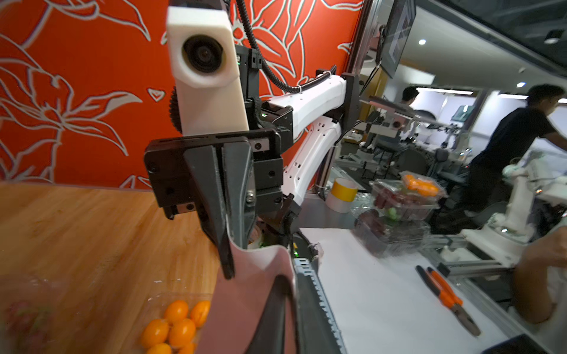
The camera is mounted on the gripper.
Measured from the fingertips, the sheet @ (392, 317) is 42.8 centimetres away.
